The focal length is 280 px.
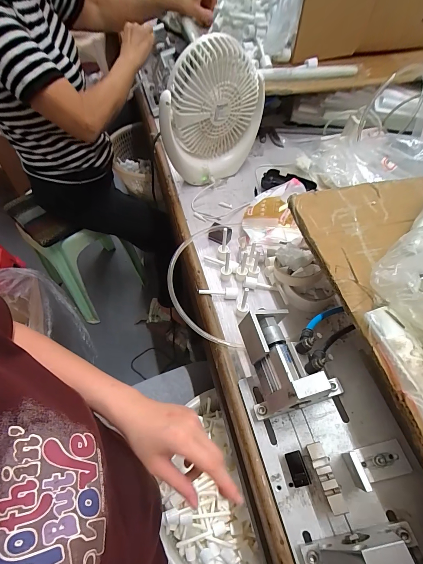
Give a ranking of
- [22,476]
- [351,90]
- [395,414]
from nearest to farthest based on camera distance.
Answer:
[22,476]
[395,414]
[351,90]

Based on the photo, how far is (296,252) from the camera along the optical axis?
1.583 ft

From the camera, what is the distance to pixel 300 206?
42.1 centimetres

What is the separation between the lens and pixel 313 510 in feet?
0.877

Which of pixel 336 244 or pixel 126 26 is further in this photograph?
pixel 126 26

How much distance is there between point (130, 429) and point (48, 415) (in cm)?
9.3

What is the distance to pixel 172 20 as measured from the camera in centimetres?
89.6

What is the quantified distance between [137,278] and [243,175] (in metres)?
0.905

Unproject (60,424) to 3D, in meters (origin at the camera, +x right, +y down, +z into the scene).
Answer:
(-0.121, 0.117, 0.206)

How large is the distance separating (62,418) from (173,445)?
10.5 cm

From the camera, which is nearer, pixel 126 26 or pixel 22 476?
pixel 22 476

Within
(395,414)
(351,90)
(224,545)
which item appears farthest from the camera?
(351,90)

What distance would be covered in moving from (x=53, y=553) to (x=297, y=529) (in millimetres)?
249

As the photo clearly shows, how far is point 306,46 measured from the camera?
74.4 centimetres

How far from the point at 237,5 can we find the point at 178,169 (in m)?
0.379

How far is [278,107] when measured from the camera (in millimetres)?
879

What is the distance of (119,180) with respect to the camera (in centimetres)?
103.7

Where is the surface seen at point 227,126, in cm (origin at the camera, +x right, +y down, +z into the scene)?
(3.0, -27.5, 61.4)

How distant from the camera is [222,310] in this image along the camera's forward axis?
0.473 m

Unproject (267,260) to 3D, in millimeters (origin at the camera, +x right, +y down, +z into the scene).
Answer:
(102, -26, 528)

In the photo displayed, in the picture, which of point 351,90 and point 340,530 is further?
point 351,90

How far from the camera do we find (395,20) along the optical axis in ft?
2.500

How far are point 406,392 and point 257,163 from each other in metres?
0.618
